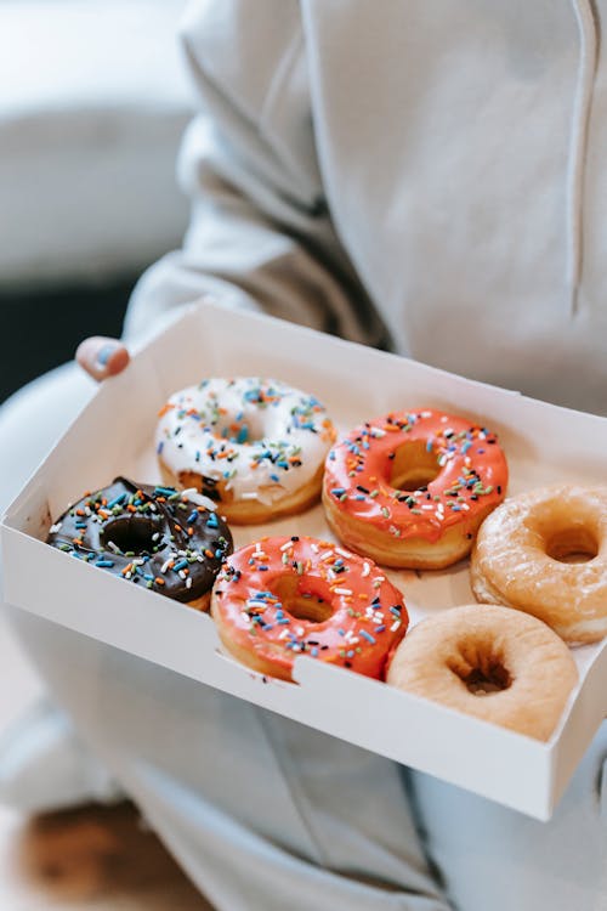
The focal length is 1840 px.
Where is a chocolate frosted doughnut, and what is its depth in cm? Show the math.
Pixel: (148, 538)
Endpoints: (61, 516), (226, 555)
Size in pixels = sqrt((226 - 61)^2 + (555 - 516)^2) = 170 px
Real size ≈ 8.1 cm
Depth = focal length * real size / size in pixels = 1840 * 8.1 / 170 = 87.7 cm
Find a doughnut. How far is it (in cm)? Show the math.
Pixel: (306, 606)
Endpoints: (214, 592), (408, 621)
Size in pixels = sqrt((408 - 214)^2 + (621 - 592)^2) = 196 px
Real size ≈ 9.0 cm
Depth = focal length * real size / size in pixels = 1840 * 9.0 / 196 = 84.5 cm
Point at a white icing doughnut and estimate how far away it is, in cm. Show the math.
Pixel: (247, 445)
Endpoints: (158, 424), (322, 463)
Size in pixels = sqrt((322 - 158)^2 + (463 - 424)^2) = 169 px
Real size ≈ 8.6 cm
Depth = focal length * real size / size in pixels = 1840 * 8.6 / 169 = 93.6 cm
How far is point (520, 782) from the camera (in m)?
0.737
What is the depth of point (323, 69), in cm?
98.2
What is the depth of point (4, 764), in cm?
115.5
